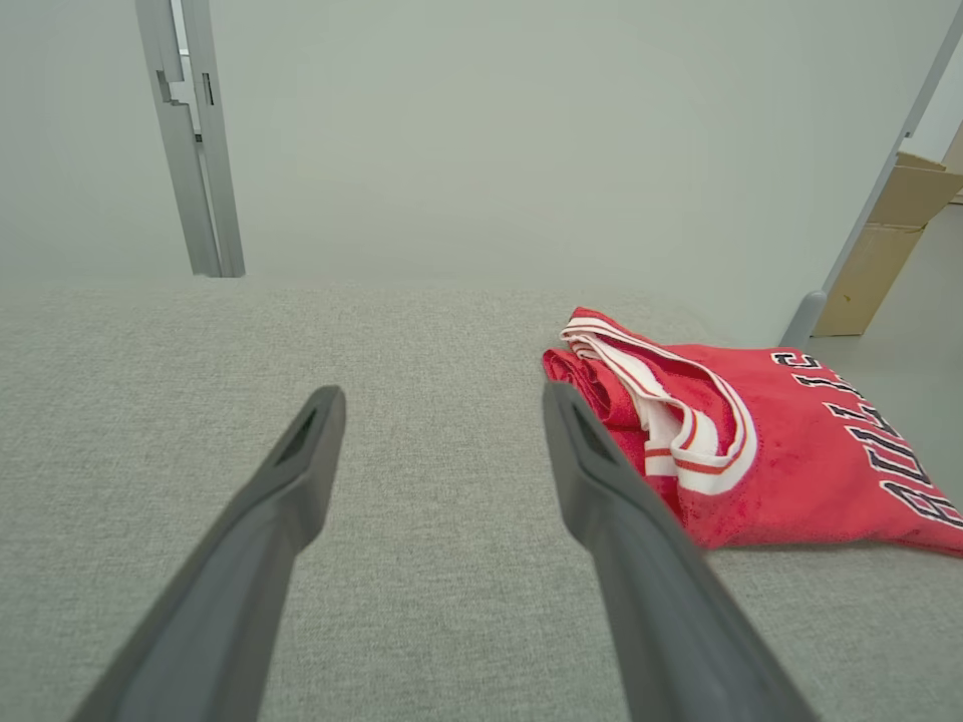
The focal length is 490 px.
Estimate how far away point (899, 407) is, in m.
1.056
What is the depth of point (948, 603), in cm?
21.6
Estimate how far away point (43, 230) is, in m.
0.667
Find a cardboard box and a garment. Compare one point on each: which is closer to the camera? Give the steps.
Cardboard box: pixel (922, 187), depth: about 104.5 cm
Garment: pixel (774, 459), depth: about 24.4 cm
Comparison: 24.4 < 104.5
Answer: garment
